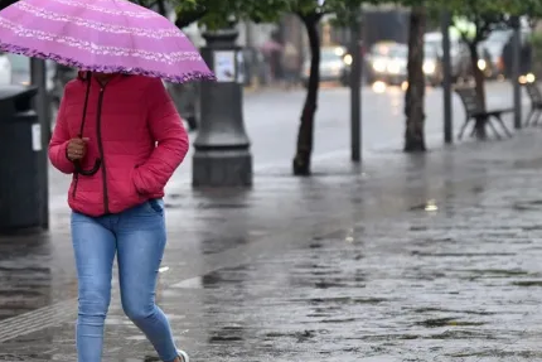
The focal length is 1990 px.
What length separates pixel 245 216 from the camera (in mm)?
17507

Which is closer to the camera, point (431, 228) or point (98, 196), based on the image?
point (98, 196)

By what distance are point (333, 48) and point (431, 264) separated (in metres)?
61.0

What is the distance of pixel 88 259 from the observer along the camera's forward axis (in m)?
7.86

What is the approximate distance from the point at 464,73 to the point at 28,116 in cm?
5214

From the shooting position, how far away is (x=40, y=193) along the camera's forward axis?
53.7 feet

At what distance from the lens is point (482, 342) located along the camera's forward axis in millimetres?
9674

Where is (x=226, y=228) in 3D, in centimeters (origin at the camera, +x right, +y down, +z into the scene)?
(-37, 39, 1632)

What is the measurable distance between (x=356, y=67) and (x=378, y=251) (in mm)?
11405

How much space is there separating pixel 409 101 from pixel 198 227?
457 inches

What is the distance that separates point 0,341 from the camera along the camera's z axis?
33.2 feet

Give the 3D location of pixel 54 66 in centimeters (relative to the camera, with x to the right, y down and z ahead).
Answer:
(-424, -225, 3910)

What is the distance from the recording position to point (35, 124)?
16.1 metres

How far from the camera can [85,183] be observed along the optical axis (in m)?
7.88

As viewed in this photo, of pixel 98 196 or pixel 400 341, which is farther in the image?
pixel 400 341

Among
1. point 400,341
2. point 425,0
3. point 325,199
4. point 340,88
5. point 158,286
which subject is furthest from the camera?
point 340,88

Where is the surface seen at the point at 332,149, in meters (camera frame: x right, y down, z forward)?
(0.92, -0.47, 29.94)

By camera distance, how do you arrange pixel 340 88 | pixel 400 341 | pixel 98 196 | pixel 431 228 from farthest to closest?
pixel 340 88
pixel 431 228
pixel 400 341
pixel 98 196

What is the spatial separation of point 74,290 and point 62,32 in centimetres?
482

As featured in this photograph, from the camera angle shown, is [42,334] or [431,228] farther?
[431,228]

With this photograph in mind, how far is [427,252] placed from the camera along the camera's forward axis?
46.2ft

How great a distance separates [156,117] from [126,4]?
0.50 m

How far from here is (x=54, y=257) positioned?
1434cm
